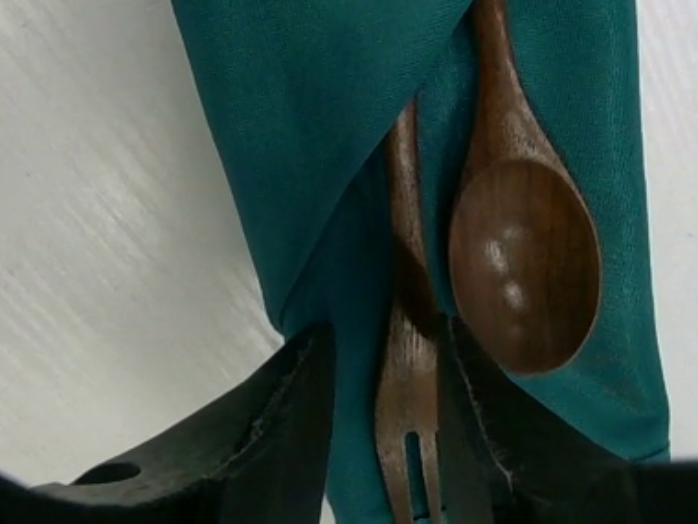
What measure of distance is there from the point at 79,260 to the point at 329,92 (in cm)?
6.8

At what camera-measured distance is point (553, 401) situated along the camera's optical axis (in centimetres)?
16.7

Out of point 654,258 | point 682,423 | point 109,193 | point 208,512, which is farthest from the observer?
point 682,423

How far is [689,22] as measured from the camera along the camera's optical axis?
15.2 centimetres

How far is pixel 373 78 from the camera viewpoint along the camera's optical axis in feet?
0.412

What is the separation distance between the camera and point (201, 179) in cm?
15.4

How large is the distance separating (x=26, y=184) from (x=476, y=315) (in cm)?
9.5

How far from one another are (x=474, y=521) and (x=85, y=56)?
4.39 inches

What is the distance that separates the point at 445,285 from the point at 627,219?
0.137 feet

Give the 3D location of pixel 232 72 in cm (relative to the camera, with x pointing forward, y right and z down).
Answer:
(12.8, -2.0, -3.3)

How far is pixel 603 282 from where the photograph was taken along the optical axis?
0.512 ft

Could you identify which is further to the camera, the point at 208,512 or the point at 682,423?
the point at 682,423

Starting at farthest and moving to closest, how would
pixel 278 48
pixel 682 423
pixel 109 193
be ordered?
pixel 682 423
pixel 109 193
pixel 278 48

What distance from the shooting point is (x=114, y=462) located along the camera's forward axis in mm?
82

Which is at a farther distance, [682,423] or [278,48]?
[682,423]

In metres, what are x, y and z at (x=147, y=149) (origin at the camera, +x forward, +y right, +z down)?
(0.150, -0.040, -0.023)

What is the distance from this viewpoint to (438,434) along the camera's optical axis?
0.489 feet

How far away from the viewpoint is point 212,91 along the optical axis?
0.130m

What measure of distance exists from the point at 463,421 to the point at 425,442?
0.239ft

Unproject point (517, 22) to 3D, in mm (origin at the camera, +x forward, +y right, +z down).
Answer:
(133, 32, -45)

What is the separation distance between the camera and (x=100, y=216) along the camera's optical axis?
154 mm

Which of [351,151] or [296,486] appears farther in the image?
[351,151]
